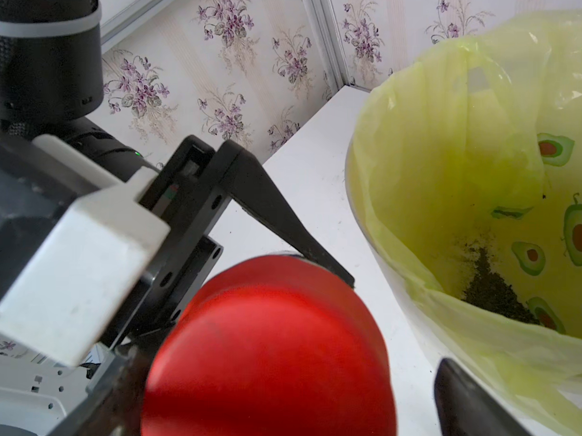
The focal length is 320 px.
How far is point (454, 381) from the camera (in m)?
0.082
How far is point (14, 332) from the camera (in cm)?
6.8
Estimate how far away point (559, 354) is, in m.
0.152
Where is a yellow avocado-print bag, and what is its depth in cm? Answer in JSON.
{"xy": [469, 158], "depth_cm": 35.7}
